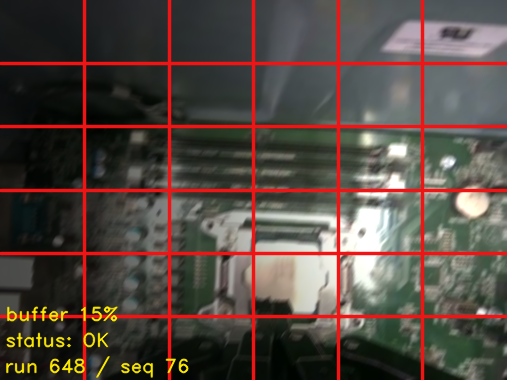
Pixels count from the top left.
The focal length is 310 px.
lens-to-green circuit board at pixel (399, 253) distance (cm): 19.9
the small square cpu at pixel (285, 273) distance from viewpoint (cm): 19.0
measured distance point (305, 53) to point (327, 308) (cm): 15.1
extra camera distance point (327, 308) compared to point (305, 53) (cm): 9.1
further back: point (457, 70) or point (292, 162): point (292, 162)
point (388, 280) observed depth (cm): 19.9
